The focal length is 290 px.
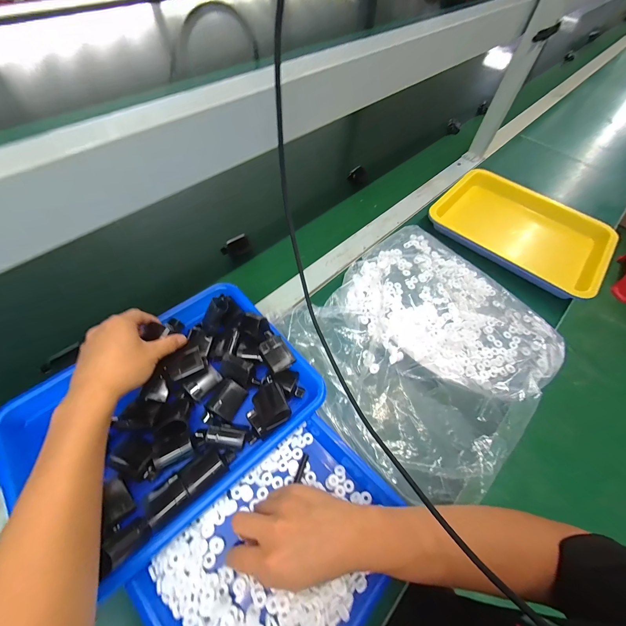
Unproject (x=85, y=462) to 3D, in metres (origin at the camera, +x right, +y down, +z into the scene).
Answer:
(-0.184, 0.121, 0.235)

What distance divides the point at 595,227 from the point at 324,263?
607 millimetres

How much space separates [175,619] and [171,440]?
0.16 metres

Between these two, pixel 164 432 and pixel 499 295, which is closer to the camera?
pixel 164 432

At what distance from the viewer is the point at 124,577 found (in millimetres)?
264

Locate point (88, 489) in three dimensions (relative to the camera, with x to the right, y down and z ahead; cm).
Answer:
(-17.9, 14.1, 23.2)

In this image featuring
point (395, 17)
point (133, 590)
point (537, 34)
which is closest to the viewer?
point (133, 590)

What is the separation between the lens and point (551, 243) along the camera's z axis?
709 millimetres

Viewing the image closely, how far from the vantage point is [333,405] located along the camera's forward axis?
0.41 metres

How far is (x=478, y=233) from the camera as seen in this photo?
0.81 meters

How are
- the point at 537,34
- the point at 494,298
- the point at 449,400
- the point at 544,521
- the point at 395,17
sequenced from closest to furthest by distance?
the point at 544,521 → the point at 449,400 → the point at 494,298 → the point at 537,34 → the point at 395,17

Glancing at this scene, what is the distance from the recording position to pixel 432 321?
500 mm

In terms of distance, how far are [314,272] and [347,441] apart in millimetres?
310

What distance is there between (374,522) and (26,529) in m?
0.28

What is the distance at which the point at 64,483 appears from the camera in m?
0.22

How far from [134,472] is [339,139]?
115.4 cm

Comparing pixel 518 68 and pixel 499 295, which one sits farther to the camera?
pixel 518 68

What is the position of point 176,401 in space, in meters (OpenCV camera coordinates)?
(-0.171, 0.110, 0.363)

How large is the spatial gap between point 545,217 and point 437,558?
0.74 meters

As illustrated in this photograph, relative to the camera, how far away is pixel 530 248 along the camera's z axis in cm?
73.9

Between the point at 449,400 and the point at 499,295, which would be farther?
the point at 499,295

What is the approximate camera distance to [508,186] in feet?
2.26

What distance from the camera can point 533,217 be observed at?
0.69 meters
